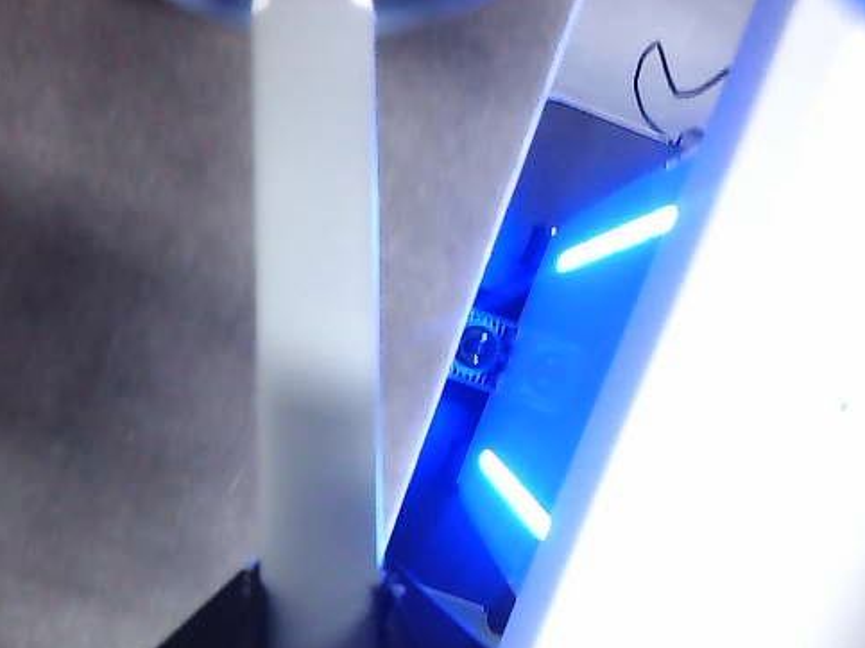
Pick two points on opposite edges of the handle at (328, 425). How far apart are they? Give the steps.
Real size ≈ 1.7 cm
Edge pixels: (258, 426), (380, 425)
Size in the image = √((380 - 258)² + (426 - 425)²) = 122 px
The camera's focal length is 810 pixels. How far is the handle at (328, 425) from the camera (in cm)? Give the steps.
Depth = focal length · real size / size in the image = 810 · 1.7 / 122 = 11.3 cm
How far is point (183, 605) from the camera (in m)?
0.217
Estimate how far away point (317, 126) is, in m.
0.111
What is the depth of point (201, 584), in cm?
21.7
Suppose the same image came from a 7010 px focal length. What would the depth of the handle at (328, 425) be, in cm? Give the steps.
Depth = focal length · real size / size in the image = 7010 · 1.7 / 122 = 97.7 cm
